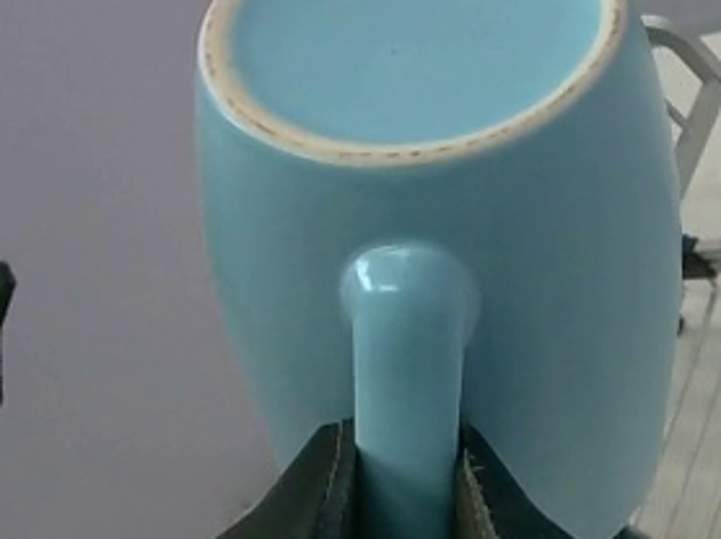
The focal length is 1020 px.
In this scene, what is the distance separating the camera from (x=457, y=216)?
121 mm

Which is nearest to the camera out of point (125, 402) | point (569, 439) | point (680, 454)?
point (569, 439)

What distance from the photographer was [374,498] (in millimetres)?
125

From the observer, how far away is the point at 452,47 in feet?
0.42

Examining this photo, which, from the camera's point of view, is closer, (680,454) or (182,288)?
(680,454)

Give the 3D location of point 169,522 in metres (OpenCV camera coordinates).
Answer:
(-0.159, 0.213, 0.857)

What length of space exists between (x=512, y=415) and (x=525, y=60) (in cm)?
4.7

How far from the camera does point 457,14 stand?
0.13 metres

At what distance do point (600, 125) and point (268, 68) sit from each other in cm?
4.2

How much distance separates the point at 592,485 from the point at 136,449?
73.4 cm

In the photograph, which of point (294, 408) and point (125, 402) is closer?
point (294, 408)

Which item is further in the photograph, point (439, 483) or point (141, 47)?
point (141, 47)

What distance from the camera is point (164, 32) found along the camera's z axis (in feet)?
2.84

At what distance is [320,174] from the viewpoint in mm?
121

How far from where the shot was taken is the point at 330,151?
12.0 cm

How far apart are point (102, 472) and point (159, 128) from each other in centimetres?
28.6

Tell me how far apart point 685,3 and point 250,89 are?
794 mm

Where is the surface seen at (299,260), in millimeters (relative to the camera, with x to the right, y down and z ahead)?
(-8, -1, 129)

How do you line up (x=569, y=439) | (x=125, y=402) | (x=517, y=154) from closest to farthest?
(x=517, y=154), (x=569, y=439), (x=125, y=402)

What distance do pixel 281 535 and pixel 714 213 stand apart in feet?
2.13

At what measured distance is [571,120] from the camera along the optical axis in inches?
4.78

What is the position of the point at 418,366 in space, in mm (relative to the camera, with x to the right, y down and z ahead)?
(7, 12, 120)

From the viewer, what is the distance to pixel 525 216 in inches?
4.84
